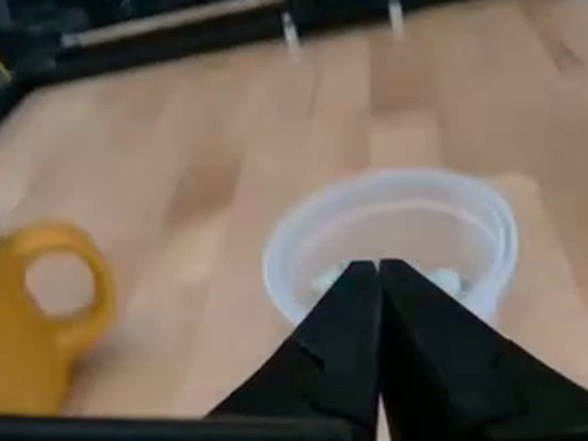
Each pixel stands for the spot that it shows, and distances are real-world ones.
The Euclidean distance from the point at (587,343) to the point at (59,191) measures 39.5 cm.
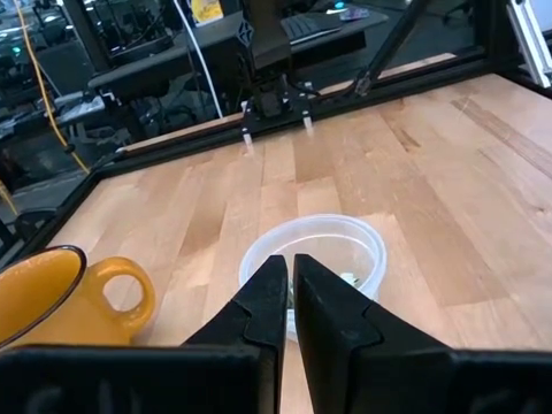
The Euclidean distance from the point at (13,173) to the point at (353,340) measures 399.9 cm.
